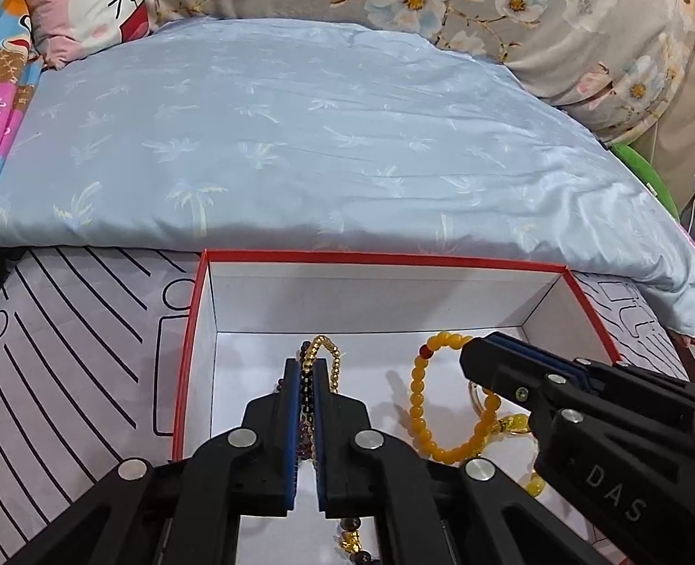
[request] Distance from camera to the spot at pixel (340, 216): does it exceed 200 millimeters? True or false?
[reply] true
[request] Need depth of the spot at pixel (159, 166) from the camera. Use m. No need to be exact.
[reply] Roughly 0.24 meters from the viewpoint.
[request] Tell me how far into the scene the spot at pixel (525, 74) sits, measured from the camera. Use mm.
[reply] The depth is 868 millimeters.
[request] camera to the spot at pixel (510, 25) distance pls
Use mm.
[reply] It's roughly 766 millimeters from the lens.
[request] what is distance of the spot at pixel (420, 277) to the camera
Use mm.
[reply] Depth: 193 millimeters.
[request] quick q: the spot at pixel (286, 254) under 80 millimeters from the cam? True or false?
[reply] false
